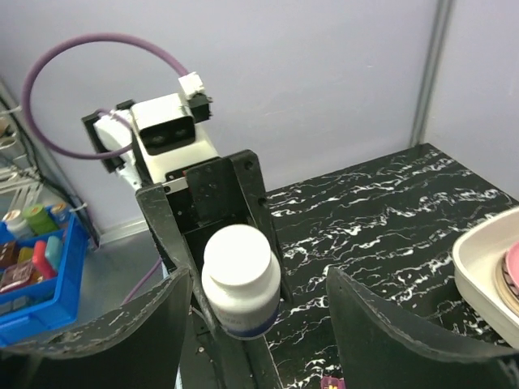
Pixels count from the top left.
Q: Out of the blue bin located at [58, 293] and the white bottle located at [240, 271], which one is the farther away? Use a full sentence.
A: Between the blue bin located at [58, 293] and the white bottle located at [240, 271], the one lying at greater depth is the blue bin.
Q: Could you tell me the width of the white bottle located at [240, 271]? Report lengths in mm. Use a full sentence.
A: Edge to edge, the white bottle located at [240, 271] spans 47 mm.
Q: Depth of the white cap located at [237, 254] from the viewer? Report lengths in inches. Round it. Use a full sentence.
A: Looking through the camera, the white cap located at [237, 254] is about 7 in away.
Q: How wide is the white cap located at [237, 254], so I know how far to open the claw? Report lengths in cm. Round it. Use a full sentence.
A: The white cap located at [237, 254] has a width of 4 cm.
